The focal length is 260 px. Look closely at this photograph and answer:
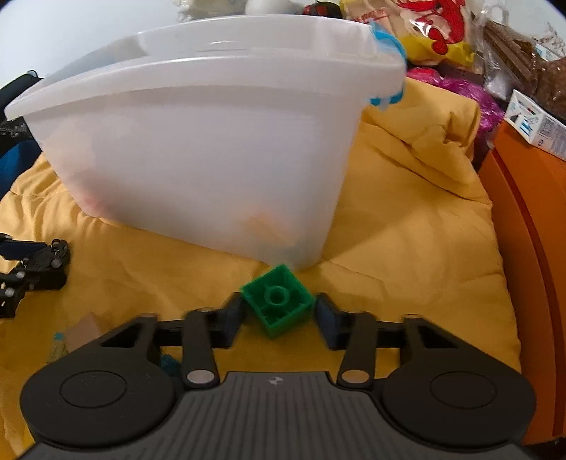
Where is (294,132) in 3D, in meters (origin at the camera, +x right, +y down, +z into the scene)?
(0.005, -0.039, 0.092)

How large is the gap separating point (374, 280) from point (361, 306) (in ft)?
0.075

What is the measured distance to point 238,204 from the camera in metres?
0.137

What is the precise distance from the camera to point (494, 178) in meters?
0.228

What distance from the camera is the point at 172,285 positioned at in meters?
0.168

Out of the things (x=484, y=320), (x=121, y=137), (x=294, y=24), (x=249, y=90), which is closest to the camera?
(x=249, y=90)

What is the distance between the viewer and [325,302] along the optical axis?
0.117 metres

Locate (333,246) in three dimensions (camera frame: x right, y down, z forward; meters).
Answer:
(0.038, 0.006, 0.191)

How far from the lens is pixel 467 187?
0.652 ft

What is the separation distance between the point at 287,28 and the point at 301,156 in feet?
0.570

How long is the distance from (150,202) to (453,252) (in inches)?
9.18

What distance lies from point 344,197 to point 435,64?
283mm

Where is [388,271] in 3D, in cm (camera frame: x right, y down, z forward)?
(7.7, 2.4, 17.6)

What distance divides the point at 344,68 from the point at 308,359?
5.56 inches

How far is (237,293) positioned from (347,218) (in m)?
0.115

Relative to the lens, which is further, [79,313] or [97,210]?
[97,210]

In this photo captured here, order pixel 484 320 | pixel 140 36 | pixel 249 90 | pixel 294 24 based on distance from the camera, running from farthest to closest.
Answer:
1. pixel 140 36
2. pixel 294 24
3. pixel 484 320
4. pixel 249 90

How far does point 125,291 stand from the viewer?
0.530ft

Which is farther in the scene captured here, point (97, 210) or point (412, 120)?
point (412, 120)

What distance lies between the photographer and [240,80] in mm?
69

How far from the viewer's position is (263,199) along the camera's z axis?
130 millimetres

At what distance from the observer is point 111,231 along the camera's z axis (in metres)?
0.195

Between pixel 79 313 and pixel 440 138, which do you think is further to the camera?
pixel 440 138
